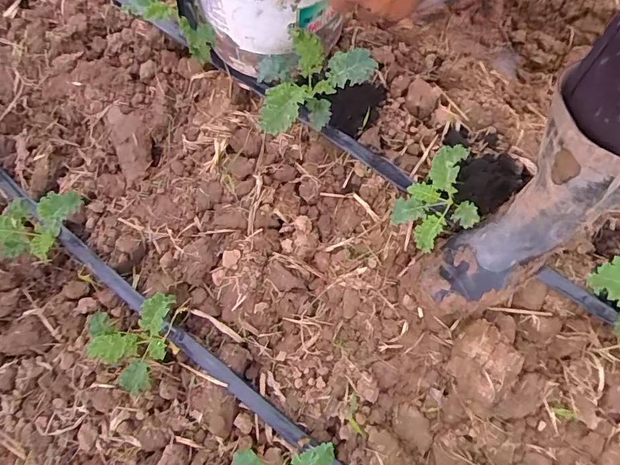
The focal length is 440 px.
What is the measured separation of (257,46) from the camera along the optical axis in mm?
615

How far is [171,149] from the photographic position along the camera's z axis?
695 millimetres

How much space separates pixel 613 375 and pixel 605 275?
0.148 metres

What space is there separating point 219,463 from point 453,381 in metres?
0.331

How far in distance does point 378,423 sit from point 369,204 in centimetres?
30.5

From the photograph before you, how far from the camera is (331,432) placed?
23.43 inches

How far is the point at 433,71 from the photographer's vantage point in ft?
2.324

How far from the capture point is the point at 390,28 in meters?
0.725

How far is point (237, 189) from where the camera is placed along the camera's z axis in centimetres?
66.7

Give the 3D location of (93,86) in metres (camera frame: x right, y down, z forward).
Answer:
(-0.364, -0.245, 0.736)

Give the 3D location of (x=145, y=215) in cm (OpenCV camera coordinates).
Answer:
(-25.7, -2.6, 68.2)

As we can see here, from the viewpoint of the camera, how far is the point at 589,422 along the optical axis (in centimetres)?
55.6

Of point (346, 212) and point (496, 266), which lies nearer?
point (496, 266)

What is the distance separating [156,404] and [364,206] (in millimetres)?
409

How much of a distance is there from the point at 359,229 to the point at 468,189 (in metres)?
0.162

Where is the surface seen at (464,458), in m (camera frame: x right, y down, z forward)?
(0.204, 0.297, 0.570)

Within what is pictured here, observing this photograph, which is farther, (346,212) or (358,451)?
(346,212)

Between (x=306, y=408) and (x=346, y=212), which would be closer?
(x=306, y=408)

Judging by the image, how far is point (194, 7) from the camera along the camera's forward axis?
0.593 metres

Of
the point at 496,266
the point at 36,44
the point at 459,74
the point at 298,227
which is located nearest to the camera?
the point at 496,266

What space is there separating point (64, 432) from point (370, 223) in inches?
20.79

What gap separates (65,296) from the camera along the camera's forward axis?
0.663 meters

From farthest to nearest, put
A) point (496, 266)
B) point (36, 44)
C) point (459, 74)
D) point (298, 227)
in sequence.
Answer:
point (36, 44), point (459, 74), point (298, 227), point (496, 266)
